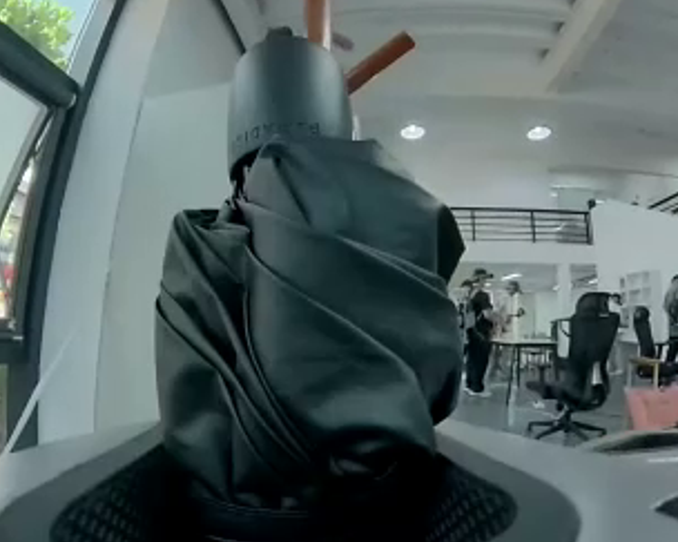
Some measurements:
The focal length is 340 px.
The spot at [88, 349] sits 727 millimetres from the camera.
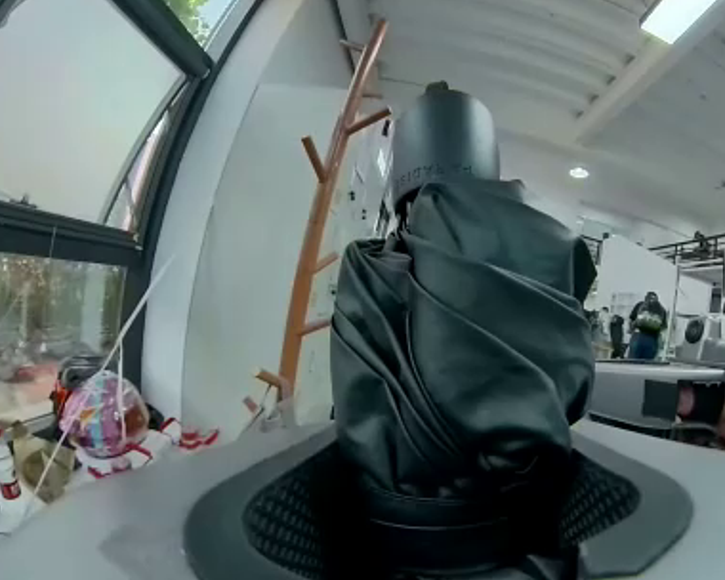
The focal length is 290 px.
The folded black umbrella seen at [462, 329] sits 74 millimetres from the camera.
